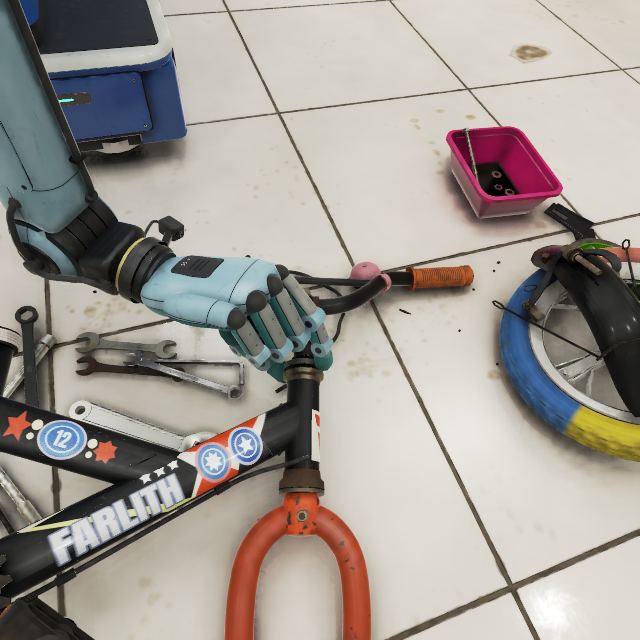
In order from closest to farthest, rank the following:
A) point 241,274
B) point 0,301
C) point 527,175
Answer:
point 241,274, point 0,301, point 527,175

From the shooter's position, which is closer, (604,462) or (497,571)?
(497,571)

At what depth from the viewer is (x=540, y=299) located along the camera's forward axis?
0.606 metres

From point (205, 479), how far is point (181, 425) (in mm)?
139

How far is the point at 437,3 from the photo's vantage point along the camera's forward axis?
3.862 feet

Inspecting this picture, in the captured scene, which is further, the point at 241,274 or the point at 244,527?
the point at 244,527

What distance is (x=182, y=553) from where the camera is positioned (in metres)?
0.452

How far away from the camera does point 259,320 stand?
411 millimetres

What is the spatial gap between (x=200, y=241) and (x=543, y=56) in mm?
916

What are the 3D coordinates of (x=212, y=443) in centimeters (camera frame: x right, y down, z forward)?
(-9.4, 10.8, 41.3)

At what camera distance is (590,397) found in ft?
1.725

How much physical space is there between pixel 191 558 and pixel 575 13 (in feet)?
4.860

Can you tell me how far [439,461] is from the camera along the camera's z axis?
523mm

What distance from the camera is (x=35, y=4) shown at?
1.881ft

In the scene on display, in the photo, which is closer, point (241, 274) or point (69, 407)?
point (241, 274)

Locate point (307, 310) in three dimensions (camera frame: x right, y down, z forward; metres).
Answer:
(-0.012, -0.009, 0.445)

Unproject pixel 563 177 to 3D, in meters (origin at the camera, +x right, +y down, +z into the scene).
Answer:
(0.424, -0.248, 0.825)

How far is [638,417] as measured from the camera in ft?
1.623

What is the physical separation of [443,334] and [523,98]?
63.1 cm

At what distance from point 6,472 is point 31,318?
0.174 metres

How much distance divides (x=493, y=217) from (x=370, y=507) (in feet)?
1.630

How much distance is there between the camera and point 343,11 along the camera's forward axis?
1112 millimetres

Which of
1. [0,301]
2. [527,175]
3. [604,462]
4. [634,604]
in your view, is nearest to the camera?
[634,604]
